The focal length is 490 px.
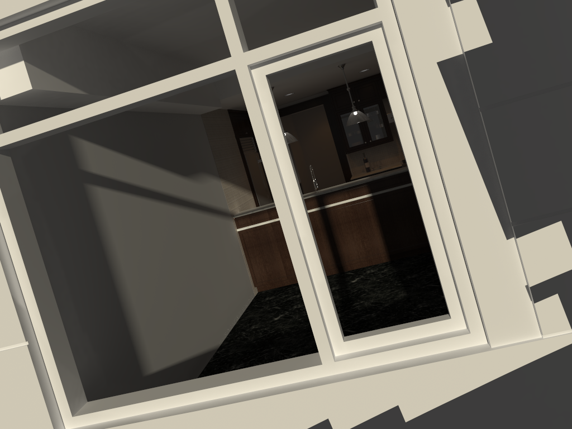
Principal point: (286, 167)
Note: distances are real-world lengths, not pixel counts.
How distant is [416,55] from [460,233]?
837 millimetres

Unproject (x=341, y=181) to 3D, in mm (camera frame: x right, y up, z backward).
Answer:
(1476, -370, -13100)

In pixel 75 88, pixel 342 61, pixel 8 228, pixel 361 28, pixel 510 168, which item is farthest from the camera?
pixel 342 61

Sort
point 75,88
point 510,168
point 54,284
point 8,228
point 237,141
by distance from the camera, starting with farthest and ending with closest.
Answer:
point 237,141 → point 75,88 → point 54,284 → point 8,228 → point 510,168

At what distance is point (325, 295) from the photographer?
2.51m

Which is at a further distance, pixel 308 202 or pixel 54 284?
pixel 308 202

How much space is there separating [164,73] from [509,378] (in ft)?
12.7

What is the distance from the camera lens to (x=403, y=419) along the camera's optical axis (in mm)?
2356

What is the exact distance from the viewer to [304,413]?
2430 millimetres

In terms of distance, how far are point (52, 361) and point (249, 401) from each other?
45.1 inches

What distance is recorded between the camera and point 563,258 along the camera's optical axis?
2190 mm

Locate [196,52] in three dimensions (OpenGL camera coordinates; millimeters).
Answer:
(-946, 1228, -5236)

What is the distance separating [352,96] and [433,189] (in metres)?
6.93

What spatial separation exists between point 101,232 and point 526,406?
2.89 m

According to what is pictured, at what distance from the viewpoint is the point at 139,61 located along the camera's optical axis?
435cm

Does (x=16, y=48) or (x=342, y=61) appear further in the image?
(x=342, y=61)

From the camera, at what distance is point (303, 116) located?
43.1ft

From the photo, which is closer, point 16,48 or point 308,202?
point 16,48

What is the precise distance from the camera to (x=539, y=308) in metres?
2.22

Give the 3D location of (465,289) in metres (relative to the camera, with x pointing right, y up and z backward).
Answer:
(0.85, -0.58, -2.34)

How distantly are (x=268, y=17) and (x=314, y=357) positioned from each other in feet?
10.7

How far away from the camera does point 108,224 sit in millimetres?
3754

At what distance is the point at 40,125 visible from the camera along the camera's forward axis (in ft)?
8.60
